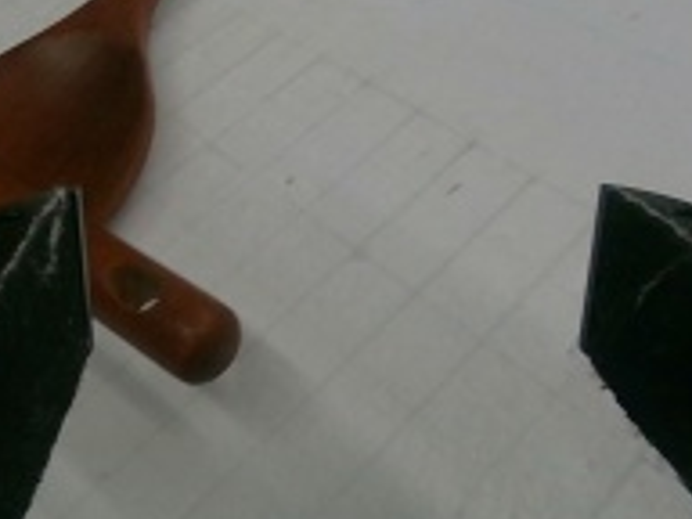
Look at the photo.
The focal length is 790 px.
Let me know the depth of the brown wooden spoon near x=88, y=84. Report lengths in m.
0.222 meters.

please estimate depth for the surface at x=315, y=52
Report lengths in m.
0.247 meters.

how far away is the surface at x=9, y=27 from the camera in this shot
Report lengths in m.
0.267 meters.

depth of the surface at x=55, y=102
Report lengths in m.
0.221 meters.

